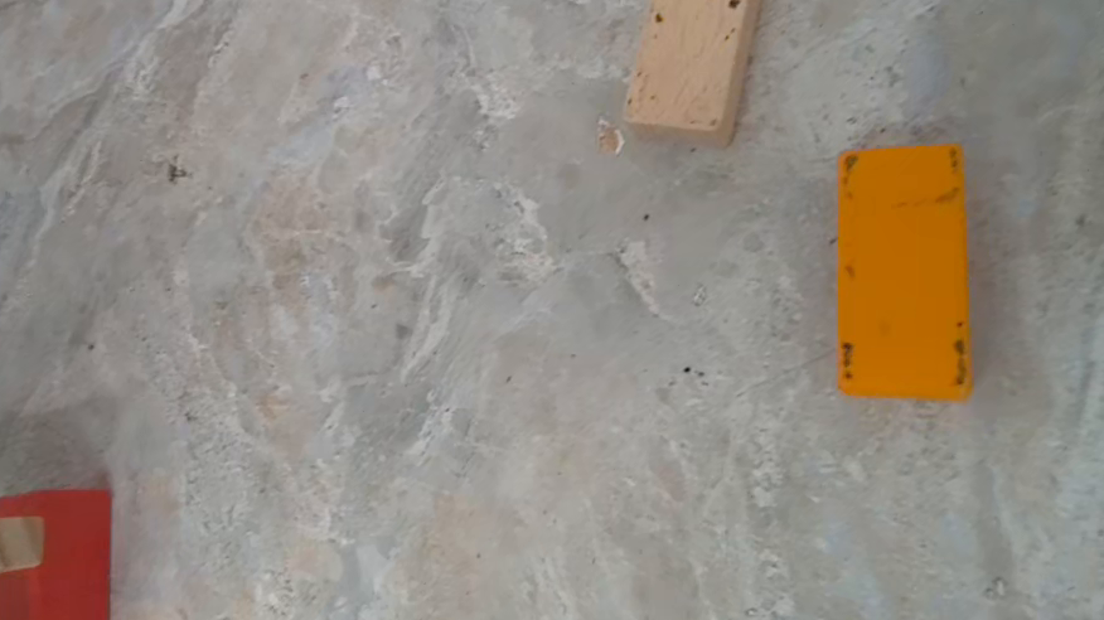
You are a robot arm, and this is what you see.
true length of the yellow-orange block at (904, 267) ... 0.058m
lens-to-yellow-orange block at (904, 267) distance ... 0.206m
